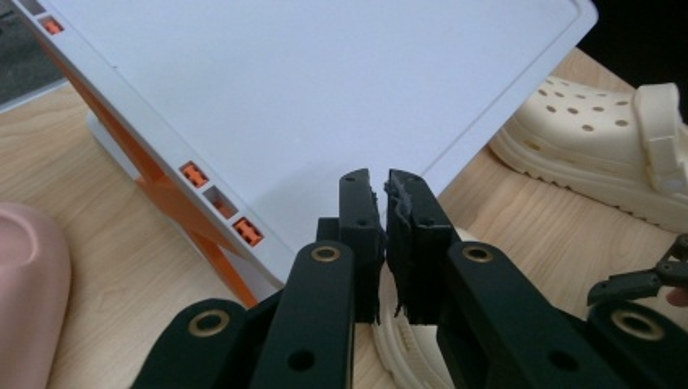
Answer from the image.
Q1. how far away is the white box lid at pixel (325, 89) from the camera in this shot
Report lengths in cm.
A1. ~14 centimeters.

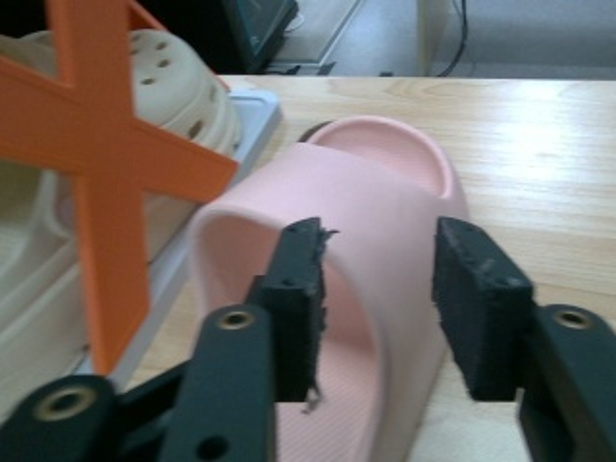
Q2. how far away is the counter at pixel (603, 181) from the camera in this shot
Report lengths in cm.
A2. ~22 centimeters.

